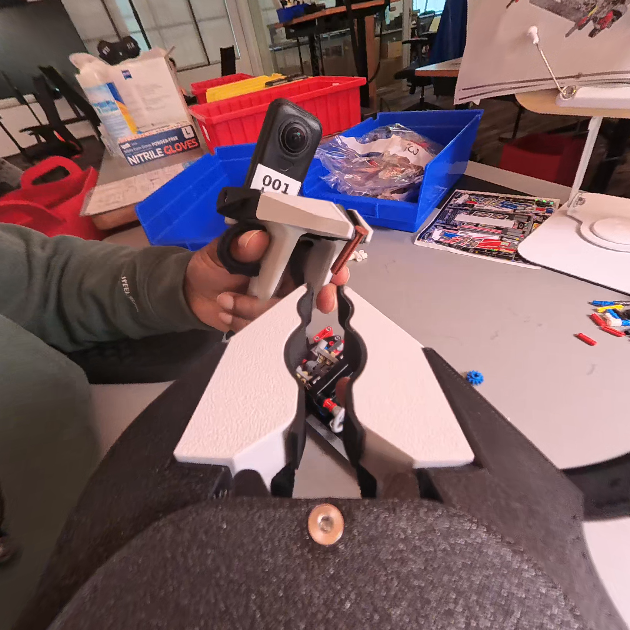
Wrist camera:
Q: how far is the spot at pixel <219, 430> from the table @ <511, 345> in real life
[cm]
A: approx. 30.3 centimeters
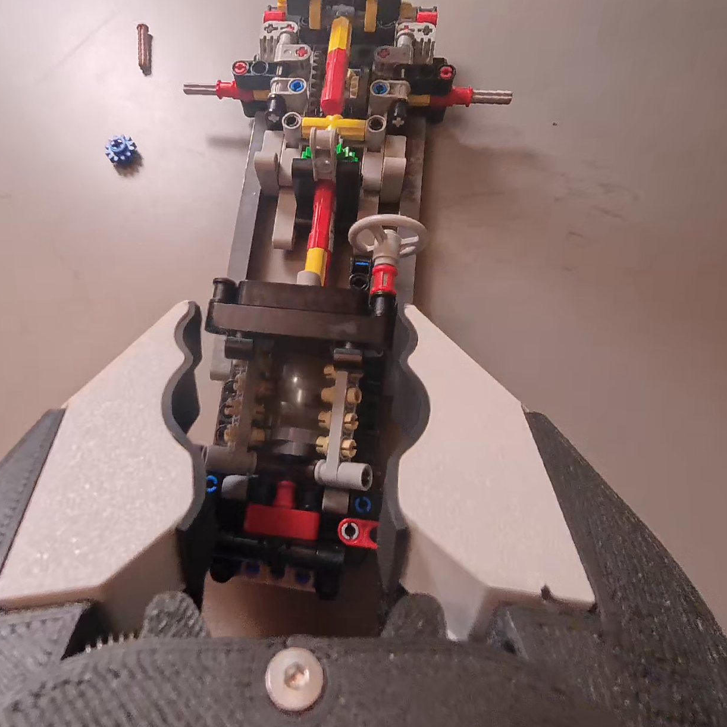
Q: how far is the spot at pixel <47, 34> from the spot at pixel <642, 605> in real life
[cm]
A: approx. 31.7 centimeters
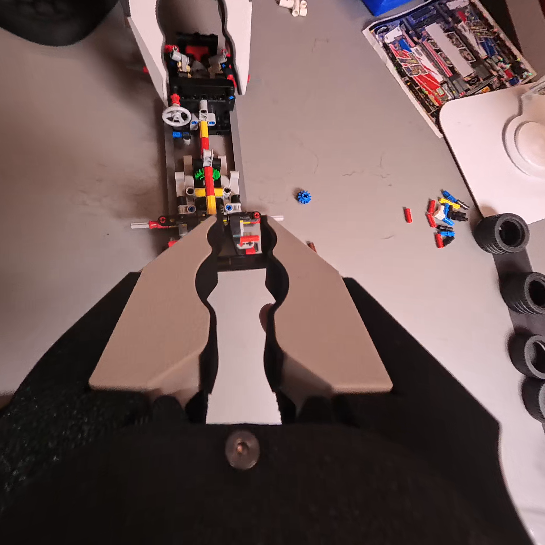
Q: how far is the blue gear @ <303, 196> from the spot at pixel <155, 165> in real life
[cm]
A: approx. 14.7 centimeters
